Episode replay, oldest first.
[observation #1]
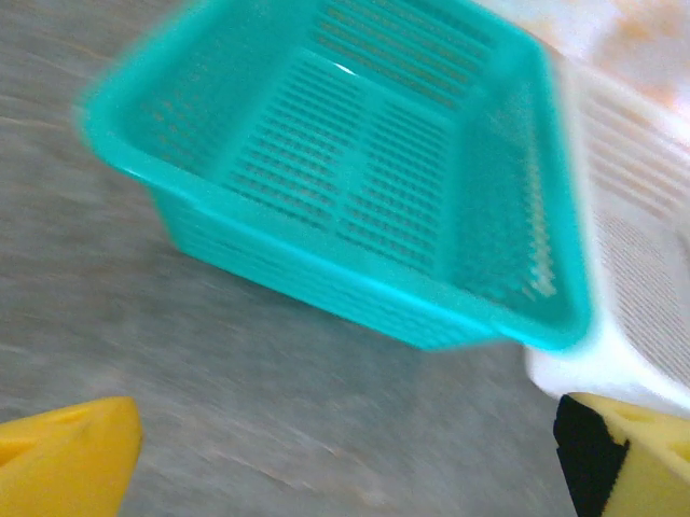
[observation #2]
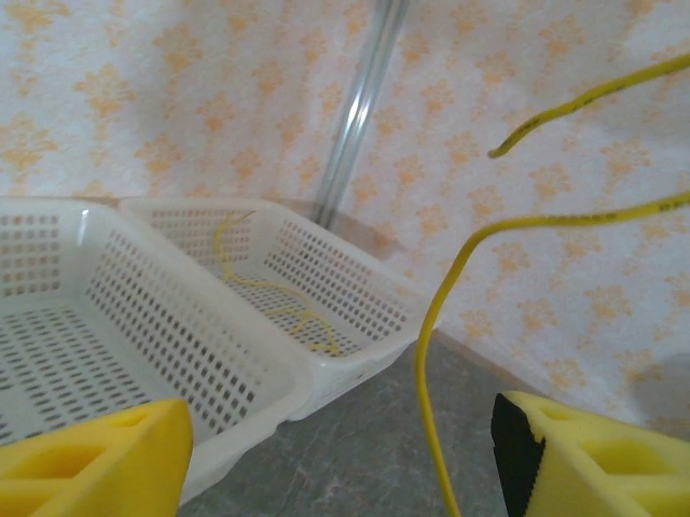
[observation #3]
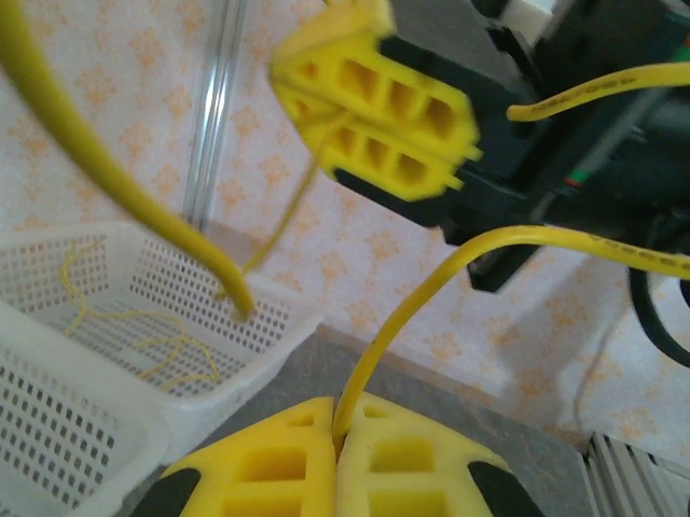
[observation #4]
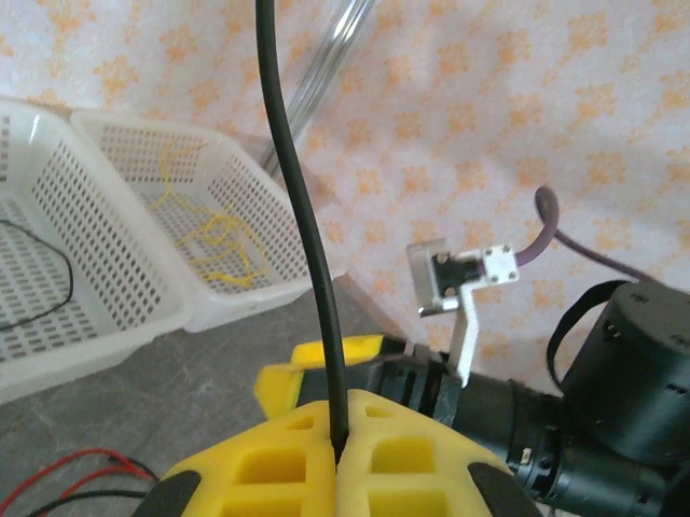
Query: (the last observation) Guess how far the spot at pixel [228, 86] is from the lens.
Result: The camera is 27.0 inches from the spot at pixel [228, 86].
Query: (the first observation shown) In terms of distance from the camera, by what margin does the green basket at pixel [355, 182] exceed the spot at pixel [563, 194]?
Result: 3.4 inches more distance.
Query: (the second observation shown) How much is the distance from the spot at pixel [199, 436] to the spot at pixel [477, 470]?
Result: I'd say 10.9 inches.
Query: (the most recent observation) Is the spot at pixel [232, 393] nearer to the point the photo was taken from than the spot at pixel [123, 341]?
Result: No.
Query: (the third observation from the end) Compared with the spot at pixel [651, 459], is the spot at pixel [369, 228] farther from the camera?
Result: Yes.
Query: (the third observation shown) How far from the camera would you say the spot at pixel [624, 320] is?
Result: Roughly 22.8 inches.
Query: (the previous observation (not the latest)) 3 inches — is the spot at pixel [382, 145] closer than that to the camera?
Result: No.
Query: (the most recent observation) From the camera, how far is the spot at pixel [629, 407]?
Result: Looks like 7.0 inches.
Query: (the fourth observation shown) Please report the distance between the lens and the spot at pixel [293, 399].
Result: That's 7.6 inches.
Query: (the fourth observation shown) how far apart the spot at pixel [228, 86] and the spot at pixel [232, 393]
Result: Somewhere around 19.1 inches.
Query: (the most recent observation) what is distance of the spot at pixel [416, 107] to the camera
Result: Maybe 28.2 inches.
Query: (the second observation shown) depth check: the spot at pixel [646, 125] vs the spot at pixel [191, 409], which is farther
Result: The spot at pixel [646, 125], I'd say.
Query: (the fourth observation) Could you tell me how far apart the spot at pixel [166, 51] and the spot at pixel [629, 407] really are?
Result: I'd say 25.0 inches.
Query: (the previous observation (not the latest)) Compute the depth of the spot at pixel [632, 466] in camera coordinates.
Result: The spot at pixel [632, 466] sits about 22.2 inches away.
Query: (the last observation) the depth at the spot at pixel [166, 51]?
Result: Close to 22.5 inches.
